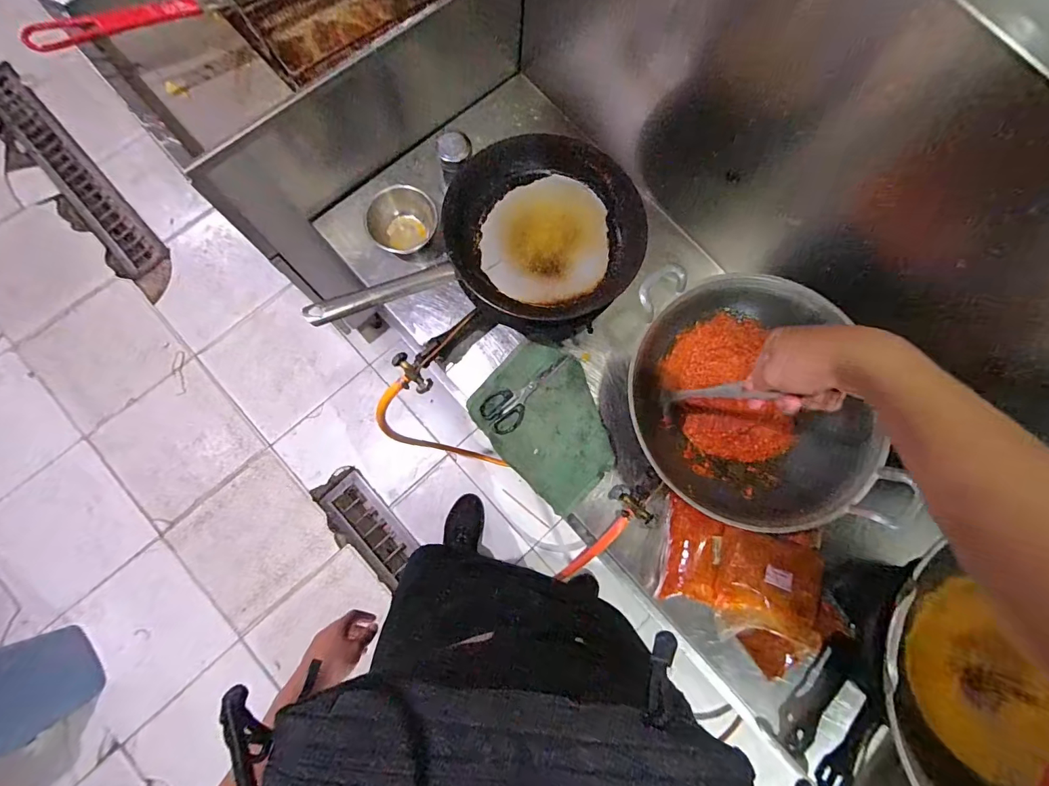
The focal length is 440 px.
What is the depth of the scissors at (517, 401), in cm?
83.1
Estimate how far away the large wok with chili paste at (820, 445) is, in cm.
66.3
